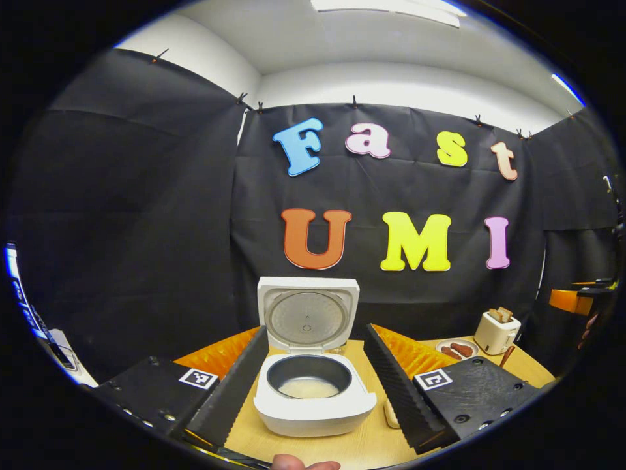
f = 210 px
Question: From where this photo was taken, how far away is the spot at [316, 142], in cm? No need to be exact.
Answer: 92 centimetres

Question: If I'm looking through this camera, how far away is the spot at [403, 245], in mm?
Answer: 833 millimetres

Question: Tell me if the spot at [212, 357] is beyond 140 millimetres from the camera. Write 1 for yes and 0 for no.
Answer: 0

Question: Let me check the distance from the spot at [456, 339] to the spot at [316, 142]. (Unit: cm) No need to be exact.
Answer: 119 centimetres

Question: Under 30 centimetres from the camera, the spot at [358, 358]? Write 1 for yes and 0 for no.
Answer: 0

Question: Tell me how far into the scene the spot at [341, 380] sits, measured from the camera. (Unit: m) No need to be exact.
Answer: 0.38 metres

